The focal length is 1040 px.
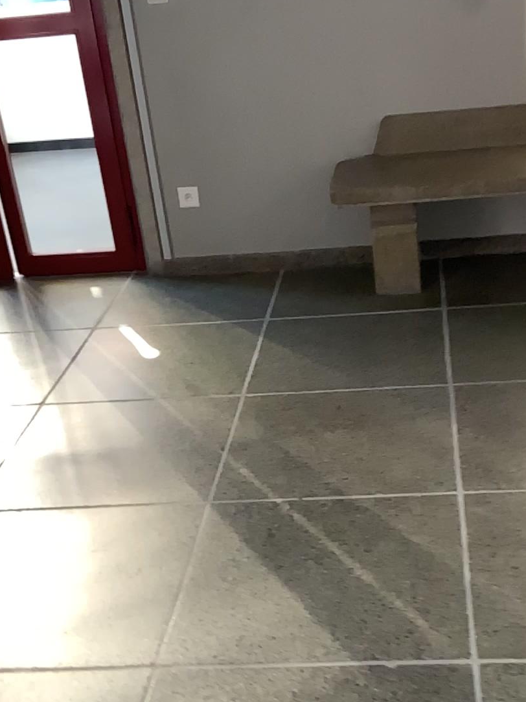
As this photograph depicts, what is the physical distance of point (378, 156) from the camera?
4317 mm

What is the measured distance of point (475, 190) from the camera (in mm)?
3955

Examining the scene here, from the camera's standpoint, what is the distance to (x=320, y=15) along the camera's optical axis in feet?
13.8

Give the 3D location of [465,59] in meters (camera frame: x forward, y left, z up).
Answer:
(4.19, -0.81, 1.15)

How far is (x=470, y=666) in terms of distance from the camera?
2.10 meters

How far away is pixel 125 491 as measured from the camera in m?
2.95

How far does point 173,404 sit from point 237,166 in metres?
1.44

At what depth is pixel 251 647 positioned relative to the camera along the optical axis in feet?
7.40

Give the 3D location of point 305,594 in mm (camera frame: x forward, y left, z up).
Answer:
(2411, -99, -572)

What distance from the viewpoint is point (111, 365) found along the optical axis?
12.5 feet

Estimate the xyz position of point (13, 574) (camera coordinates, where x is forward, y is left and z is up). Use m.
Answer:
(2.62, 0.63, -0.57)

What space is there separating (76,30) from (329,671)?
3.12 m

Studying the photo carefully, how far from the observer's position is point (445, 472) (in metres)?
2.84

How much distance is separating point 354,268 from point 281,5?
107 cm

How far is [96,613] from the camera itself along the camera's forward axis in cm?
243

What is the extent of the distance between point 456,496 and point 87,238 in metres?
2.86
